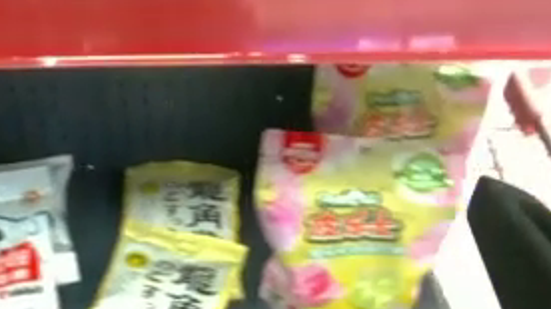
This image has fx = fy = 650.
<question>At what distance from the camera does the green bag near (358, 230) appear?</question>
<answer>23.3 inches</answer>
<question>Distance of the yellow sachet near (168, 292) relative to the point at (364, 0)?</question>
<answer>15.9 inches</answer>
<question>Who is nearer to the camera, the point at (270, 268) or the point at (282, 28)?</question>
<answer>the point at (282, 28)</answer>
<question>Can you tell me whether the point at (364, 0) or the yellow sachet near (168, 292) is closer to the camera?</question>
<answer>the point at (364, 0)</answer>
<question>What is the distance between the camera and the point at (60, 286)?</question>
<answer>25.2 inches</answer>
<question>In this photo, does the point at (394, 160) lie less than 10 inches from the point the shot was taken from?</question>
<answer>no</answer>
<question>Range to the point at (10, 296)?</question>
<answer>23.6 inches</answer>
